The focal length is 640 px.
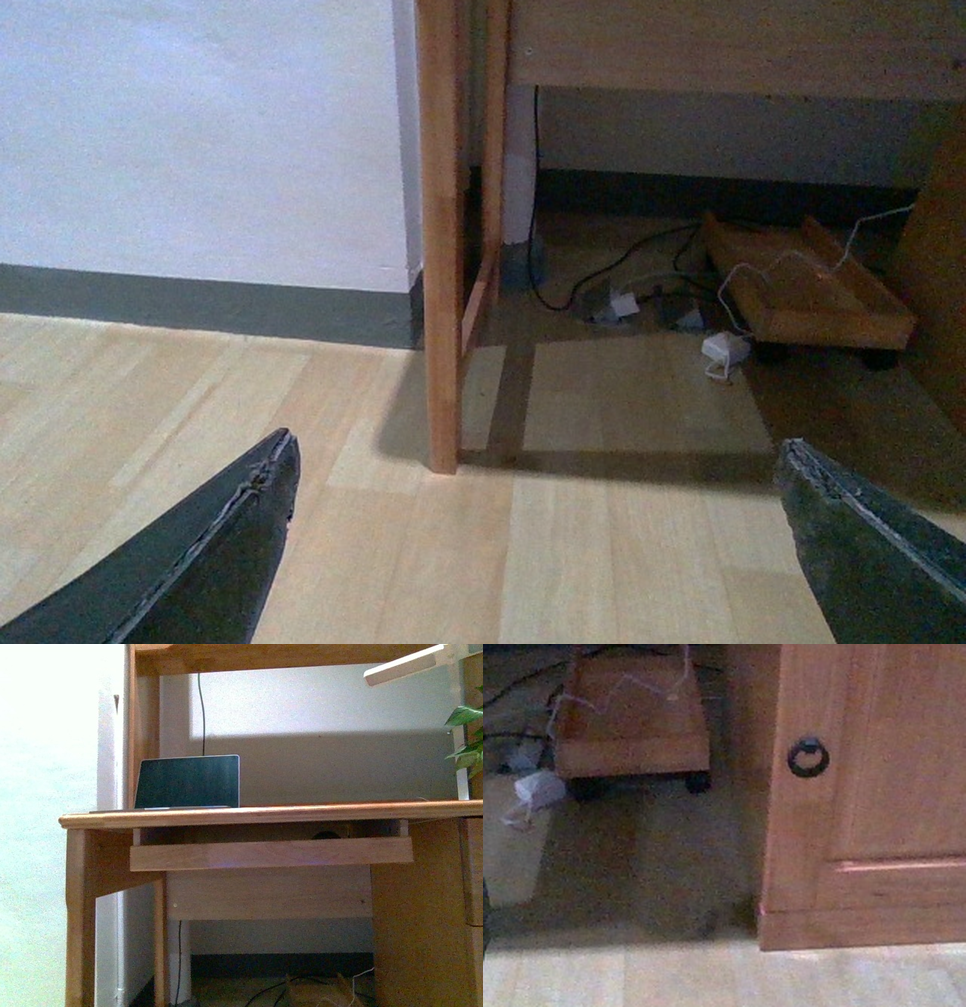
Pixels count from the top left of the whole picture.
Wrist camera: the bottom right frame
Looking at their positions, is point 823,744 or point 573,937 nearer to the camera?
point 823,744

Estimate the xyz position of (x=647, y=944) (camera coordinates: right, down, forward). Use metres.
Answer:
(-0.098, 0.149, 0.821)

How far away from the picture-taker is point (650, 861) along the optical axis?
0.94 meters

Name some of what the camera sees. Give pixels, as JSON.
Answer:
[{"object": "low wooden trolley", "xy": [633, 720]}]

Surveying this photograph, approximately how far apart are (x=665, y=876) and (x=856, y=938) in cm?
27.5

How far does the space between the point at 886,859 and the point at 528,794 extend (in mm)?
595

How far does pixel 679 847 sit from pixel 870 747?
0.39 meters

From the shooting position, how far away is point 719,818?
1.02m

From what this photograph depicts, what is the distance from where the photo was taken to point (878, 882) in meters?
0.77

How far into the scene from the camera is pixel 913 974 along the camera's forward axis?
2.612 ft

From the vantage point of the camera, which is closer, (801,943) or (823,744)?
(823,744)

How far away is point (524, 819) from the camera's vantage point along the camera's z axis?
1011 millimetres

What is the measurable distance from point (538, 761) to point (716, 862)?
16.51 inches

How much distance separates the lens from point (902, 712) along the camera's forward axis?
2.111ft

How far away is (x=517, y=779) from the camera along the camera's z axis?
1.10 metres

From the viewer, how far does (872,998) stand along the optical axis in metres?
0.77

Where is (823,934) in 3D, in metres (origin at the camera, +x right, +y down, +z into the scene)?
(0.121, 0.131, 0.811)
